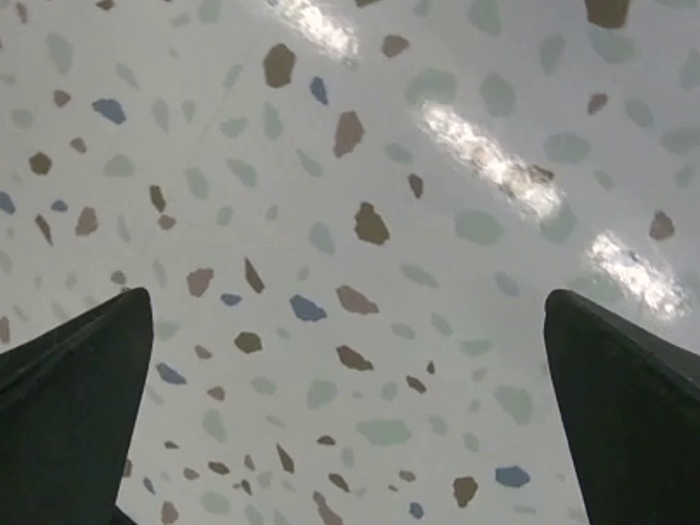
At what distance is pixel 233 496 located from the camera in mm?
395

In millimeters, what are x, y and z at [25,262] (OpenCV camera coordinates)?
(-186, 0, 390)

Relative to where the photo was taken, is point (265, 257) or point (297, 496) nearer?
point (265, 257)

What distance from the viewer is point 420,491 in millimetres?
340

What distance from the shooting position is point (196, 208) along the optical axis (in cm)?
32.7

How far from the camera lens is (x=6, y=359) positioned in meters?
0.10

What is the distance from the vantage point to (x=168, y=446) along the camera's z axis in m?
0.40

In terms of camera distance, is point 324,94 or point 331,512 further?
point 331,512

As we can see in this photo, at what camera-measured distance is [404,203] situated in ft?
0.93

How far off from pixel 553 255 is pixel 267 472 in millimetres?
203

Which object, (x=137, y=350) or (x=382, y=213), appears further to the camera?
(x=382, y=213)

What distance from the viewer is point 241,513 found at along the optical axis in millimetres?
398

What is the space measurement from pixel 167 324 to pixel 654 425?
11.85 inches

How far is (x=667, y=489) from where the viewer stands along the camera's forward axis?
0.309ft

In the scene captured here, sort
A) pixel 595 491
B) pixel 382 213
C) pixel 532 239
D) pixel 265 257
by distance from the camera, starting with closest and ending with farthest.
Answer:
pixel 595 491, pixel 532 239, pixel 382 213, pixel 265 257

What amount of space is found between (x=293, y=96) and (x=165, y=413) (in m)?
0.20

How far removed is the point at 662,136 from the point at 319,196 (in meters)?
0.14

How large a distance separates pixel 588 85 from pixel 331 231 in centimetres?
12.3

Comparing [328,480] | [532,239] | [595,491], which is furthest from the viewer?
[328,480]

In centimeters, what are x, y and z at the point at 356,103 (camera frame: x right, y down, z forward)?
(0.2, -6.5, 27.5)

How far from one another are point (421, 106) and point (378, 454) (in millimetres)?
174

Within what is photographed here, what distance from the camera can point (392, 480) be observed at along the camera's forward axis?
1.129 feet

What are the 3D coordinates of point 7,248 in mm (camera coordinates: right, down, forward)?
(-197, -8, 392)
